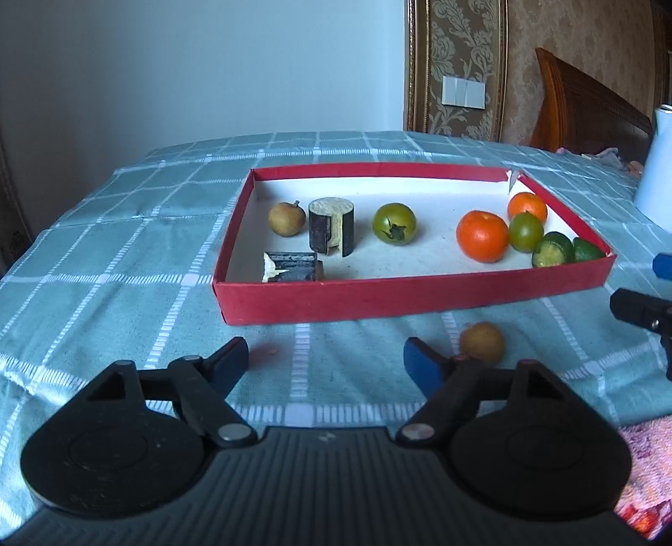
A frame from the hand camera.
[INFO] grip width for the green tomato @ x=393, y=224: 34 millimetres.
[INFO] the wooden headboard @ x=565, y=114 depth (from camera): 837 millimetres.
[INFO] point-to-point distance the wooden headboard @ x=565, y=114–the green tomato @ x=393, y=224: 1200 millimetres.
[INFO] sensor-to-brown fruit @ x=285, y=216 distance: 246 millimetres.
